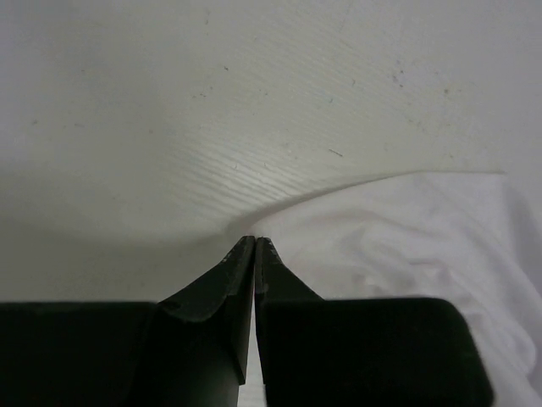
Euclidean the cloth at [407, 247]–the spot at pixel [425, 171]	2.0 inches
estimated depth of the cloth at [407, 247]	8.3 inches
closer to viewer the spot at pixel [425, 171] vs the spot at pixel [61, 298]	the spot at pixel [61, 298]
depth to the spot at pixel [117, 103]	5.9 inches
larger camera distance the spot at pixel [318, 209] or the spot at pixel [101, 70]	the spot at pixel [318, 209]
estimated depth of the spot at pixel [135, 121]	6.0 inches
